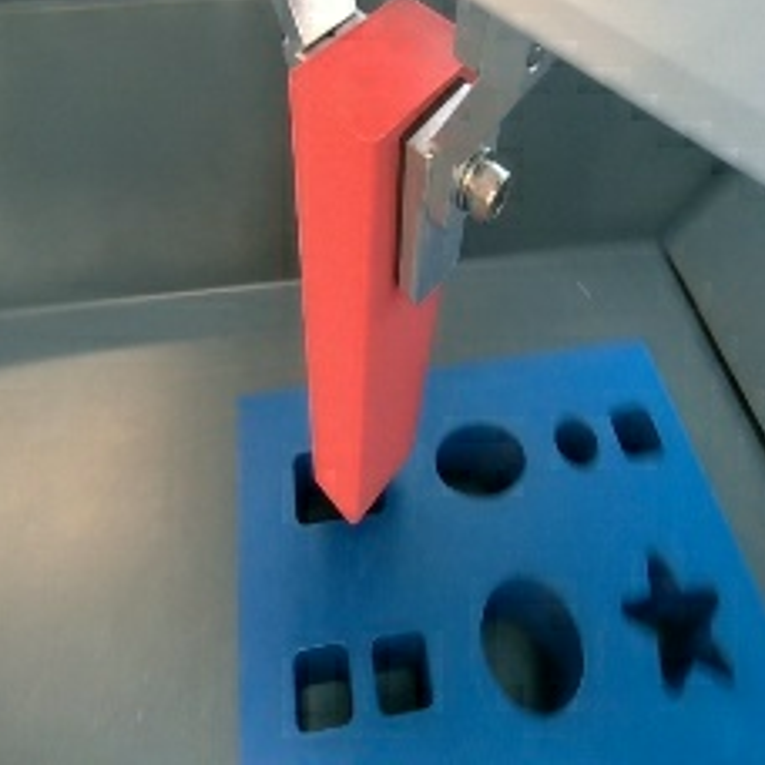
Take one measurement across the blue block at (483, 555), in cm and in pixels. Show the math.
Physical size ≈ 22.8 cm
Endpoints: (239, 555), (739, 555)
Size in the image = 739 - 239 = 500 px
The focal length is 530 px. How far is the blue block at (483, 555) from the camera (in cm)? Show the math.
Distance = focal length × physical size / size in the image = 530 × 22.8 / 500 = 24.2 cm
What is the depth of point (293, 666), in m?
0.21
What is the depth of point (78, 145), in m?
0.32
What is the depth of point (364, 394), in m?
0.16
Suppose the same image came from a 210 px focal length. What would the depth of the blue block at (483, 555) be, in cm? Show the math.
Distance = focal length × physical size / size in the image = 210 × 22.8 / 500 = 9.6 cm
